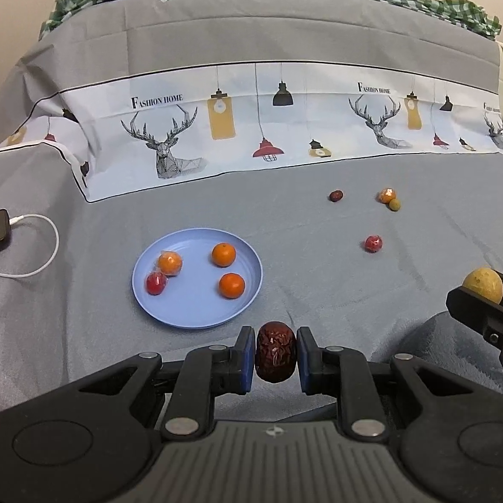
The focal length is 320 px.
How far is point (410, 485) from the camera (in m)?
0.04
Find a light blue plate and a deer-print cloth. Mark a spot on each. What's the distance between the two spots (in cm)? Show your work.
Light blue plate: pixel (184, 310), depth ≈ 44.5 cm
Deer-print cloth: pixel (286, 135), depth ≈ 80.8 cm
Difference across the image ≈ 43.4 cm
Depth difference = 80.8 - 44.5 = 36.3 cm
Straight-line distance = √(difference across the image² + depth difference²) = √(43.4² + 36.3²) = 56.6 cm
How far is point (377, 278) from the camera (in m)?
0.52
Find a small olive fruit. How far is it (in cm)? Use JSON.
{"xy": [395, 205], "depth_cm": 65.6}
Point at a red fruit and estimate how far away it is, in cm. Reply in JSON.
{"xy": [154, 282], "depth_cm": 44.8}
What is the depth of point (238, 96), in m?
0.73
